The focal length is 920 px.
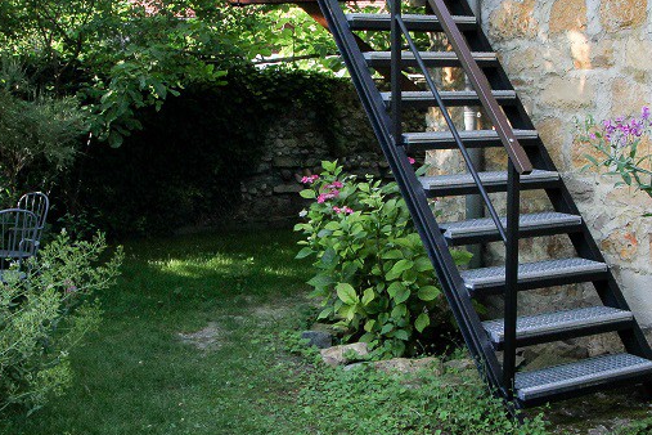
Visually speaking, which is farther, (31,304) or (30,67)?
(30,67)

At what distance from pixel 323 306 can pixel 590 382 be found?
6.62ft

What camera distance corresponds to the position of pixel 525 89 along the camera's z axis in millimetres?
4960

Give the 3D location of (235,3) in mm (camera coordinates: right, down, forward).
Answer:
(-596, -1417, 5980)

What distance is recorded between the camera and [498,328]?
4177 mm

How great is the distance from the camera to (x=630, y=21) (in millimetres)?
4331

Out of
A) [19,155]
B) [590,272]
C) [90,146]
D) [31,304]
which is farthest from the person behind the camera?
[90,146]

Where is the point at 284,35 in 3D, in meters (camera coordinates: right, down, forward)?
(-0.41, -1.82, 9.08)

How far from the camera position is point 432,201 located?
5.76 m

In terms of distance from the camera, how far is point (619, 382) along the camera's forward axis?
13.6ft

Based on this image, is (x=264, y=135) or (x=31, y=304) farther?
(x=264, y=135)

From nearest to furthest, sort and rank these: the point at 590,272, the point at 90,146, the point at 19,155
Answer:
the point at 590,272 < the point at 19,155 < the point at 90,146

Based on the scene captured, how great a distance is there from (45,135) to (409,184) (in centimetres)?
390

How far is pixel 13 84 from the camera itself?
772 cm

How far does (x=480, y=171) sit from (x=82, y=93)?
4.21 meters

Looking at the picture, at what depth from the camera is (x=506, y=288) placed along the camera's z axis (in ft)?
12.9

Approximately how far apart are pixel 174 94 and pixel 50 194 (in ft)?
4.96

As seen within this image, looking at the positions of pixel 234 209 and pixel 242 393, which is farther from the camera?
pixel 234 209

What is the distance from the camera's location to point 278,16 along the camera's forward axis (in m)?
9.11

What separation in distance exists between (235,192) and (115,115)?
2382 millimetres

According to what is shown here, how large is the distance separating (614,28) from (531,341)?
1.56 metres

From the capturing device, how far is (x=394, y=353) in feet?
16.1

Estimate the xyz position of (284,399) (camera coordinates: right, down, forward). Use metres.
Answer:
(-0.20, 0.88, 4.52)
